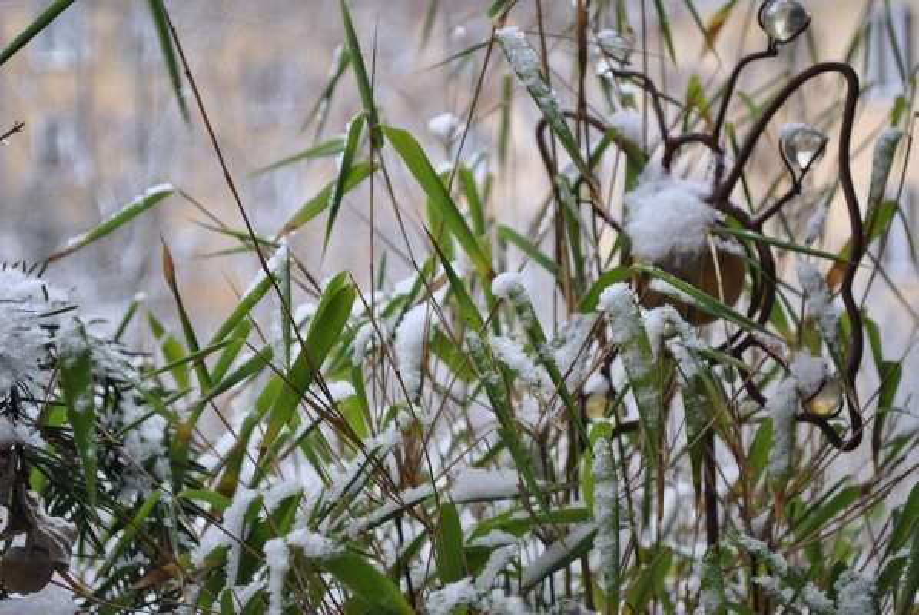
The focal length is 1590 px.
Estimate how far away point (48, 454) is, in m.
0.836
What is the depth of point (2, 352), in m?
0.776
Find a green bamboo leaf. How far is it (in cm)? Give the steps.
Pixel: (79, 397)
Endpoints: (71, 319), (92, 508)
Size in pixels = sqrt((92 - 71)^2 + (508 - 319)^2) = 190 px
Physical size: about 9.0 cm
Depth = focal length * physical size / size in pixels = 1590 * 9.0 / 190 = 75.3 cm
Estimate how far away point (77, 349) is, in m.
0.749
